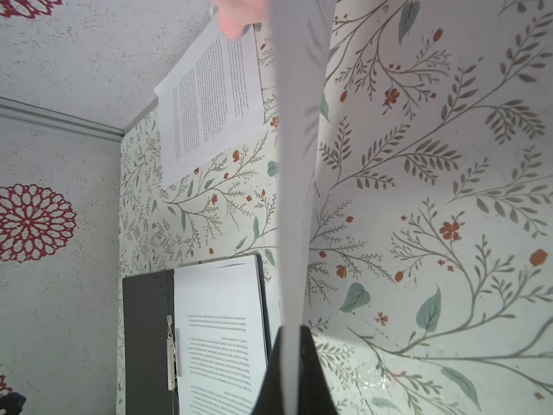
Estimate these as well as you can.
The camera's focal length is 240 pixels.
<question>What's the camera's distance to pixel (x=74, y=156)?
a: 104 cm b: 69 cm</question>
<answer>b</answer>
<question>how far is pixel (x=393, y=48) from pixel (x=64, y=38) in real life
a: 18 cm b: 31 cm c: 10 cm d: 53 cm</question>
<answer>d</answer>
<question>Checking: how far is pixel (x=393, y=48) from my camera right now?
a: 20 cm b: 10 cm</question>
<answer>a</answer>
